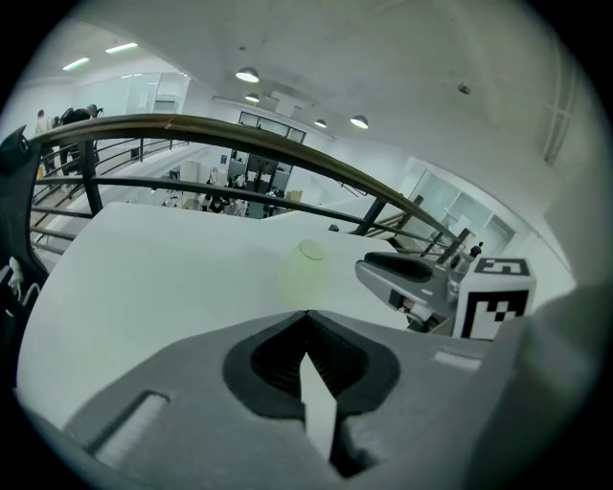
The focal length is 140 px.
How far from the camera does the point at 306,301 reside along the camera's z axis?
0.30 m

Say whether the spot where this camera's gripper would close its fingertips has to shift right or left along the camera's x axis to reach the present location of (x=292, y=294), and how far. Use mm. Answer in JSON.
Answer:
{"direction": "left", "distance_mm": 37}

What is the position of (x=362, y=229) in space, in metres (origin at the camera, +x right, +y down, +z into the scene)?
(0.345, -0.082, 0.855)

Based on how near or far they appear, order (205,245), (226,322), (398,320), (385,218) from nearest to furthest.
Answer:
(226,322), (205,245), (398,320), (385,218)

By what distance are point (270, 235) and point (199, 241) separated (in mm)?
188

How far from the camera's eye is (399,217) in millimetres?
3456

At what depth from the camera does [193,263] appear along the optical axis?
24.9 cm

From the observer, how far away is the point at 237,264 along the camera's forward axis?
295 mm

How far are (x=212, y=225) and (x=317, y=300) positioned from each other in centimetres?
33.0

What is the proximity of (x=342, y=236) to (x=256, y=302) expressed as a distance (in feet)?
1.43

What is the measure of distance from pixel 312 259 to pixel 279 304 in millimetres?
110

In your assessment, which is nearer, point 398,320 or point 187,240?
point 187,240

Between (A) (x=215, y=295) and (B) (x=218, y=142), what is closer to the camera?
(A) (x=215, y=295)

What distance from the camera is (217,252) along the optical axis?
0.970 feet

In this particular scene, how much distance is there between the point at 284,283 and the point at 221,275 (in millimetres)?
133

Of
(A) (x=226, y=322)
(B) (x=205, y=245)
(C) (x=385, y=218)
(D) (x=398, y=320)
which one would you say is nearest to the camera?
(A) (x=226, y=322)

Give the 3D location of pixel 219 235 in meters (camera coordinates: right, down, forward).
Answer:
(-0.217, -0.017, 0.332)

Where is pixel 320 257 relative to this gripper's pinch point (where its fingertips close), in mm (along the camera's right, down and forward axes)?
(19, -23, 169)

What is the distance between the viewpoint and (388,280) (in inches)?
5.57

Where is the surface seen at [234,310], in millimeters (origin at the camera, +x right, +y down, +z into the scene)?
(-125, 118, 223)

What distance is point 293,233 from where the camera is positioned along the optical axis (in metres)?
0.47

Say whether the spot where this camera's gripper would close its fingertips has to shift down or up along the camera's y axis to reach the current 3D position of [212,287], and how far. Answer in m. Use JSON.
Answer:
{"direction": "down", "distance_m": 0.030}

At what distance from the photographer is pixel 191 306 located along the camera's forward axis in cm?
19.1

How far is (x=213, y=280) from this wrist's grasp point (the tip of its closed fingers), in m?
0.23

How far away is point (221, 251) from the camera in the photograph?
0.992 ft

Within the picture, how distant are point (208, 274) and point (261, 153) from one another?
376 millimetres
